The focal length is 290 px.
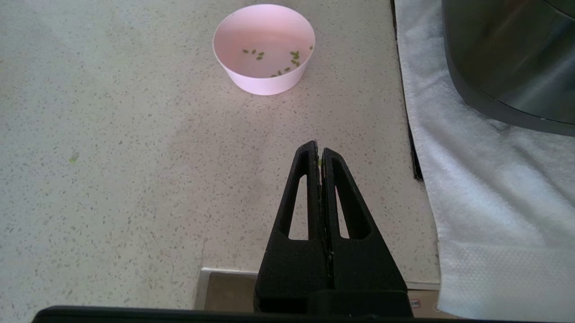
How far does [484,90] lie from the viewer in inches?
10.98

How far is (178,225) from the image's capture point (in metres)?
0.298

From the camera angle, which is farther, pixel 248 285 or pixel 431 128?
pixel 431 128

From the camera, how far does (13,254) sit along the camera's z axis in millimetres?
286

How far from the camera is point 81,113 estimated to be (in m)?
0.355

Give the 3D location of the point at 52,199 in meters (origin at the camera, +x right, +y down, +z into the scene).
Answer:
(-0.252, 0.039, 0.309)

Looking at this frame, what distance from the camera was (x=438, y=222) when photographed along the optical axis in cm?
29.9

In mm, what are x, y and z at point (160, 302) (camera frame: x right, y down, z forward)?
(-119, 128, 268)

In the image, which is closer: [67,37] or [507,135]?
[507,135]

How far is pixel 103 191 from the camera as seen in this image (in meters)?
0.313

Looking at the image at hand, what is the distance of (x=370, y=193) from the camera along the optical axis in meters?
0.312

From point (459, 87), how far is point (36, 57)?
20.81 inches

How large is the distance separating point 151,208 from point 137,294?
8.3cm

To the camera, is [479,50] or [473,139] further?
[473,139]

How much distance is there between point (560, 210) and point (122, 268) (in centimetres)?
44.1

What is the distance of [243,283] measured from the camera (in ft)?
0.907

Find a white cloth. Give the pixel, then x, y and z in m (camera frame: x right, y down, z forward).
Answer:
(494, 202), at (0.211, 0.040, 0.300)

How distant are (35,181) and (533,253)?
1.707 feet
